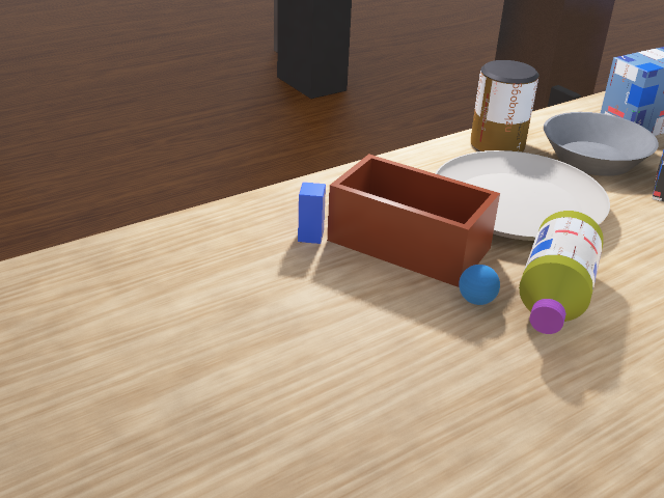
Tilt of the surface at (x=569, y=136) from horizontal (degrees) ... 54
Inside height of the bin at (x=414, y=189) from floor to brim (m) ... 0.06
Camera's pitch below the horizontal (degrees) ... 34
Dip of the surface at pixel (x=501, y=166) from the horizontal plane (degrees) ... 28
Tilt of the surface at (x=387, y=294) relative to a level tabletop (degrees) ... 0
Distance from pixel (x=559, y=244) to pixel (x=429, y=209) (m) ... 0.17
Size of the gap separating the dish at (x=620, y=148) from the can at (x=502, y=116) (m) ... 0.02
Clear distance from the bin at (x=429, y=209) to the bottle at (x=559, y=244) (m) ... 0.05
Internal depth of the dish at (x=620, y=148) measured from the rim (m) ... 0.03
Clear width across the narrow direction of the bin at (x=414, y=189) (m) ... 0.07
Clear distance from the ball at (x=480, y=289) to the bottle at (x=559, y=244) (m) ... 0.02
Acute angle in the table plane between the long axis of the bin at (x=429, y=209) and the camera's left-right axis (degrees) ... 31
